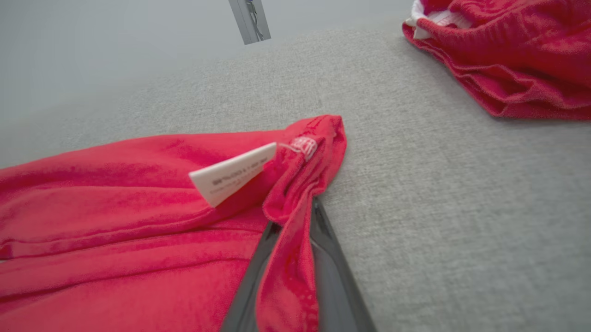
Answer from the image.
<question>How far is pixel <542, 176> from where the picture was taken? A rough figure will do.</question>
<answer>9 centimetres</answer>
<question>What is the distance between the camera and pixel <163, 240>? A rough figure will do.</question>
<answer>9 centimetres</answer>
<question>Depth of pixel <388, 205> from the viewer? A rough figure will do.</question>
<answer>9 centimetres</answer>
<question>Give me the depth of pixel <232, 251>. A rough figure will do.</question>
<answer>9 centimetres</answer>
